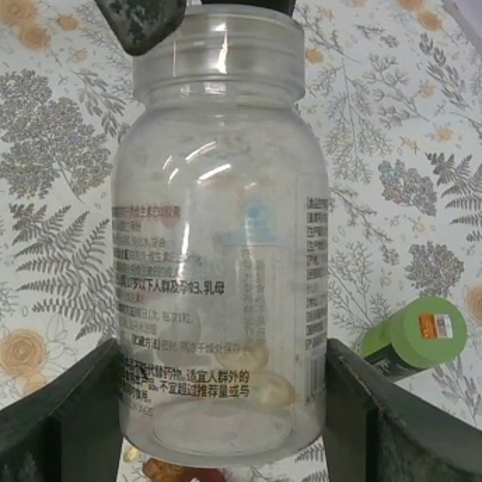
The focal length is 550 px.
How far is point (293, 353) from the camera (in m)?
0.116
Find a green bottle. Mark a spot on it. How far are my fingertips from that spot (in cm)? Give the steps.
Where the fingertips would meet: at (218, 355), depth ≈ 14.9 cm
Green bottle: at (412, 335), depth ≈ 39.2 cm
Forward = object depth − fingertip depth = 39.2 − 14.9 = 24.3 cm
Right of the fingertips ≈ 13.6 cm
Down from the fingertips ≈ 1.8 cm
Straight-line distance = √(forward² + right² + down²) = √(24.3² + 13.6² + 1.8²) = 27.9 cm
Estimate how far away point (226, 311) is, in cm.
11.1
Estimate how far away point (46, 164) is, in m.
0.513
